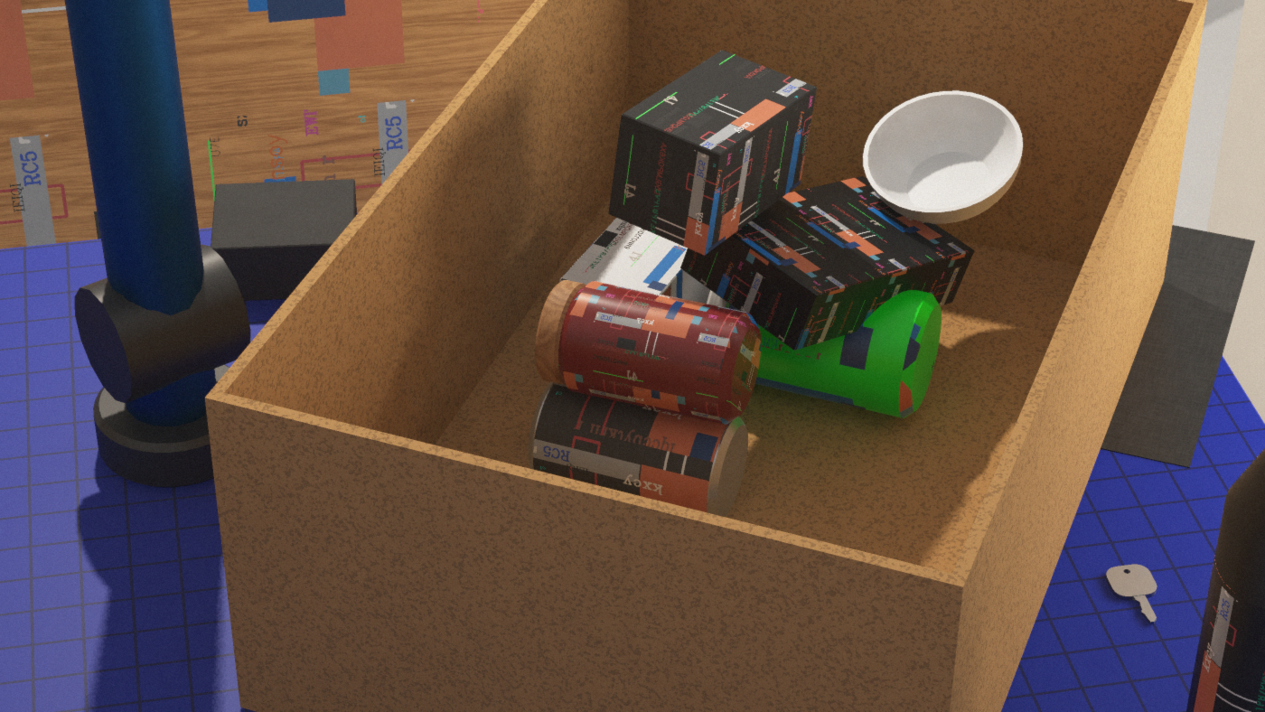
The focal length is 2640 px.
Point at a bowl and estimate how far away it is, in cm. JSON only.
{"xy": [943, 156], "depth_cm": 175.5}
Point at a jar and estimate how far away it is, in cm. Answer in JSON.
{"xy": [649, 350], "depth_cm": 154.7}
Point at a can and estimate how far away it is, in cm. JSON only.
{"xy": [639, 450], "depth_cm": 157.8}
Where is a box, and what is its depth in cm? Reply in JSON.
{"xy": [278, 230], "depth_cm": 178.5}
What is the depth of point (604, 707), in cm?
137.5
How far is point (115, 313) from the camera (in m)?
1.570
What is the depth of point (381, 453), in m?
1.328
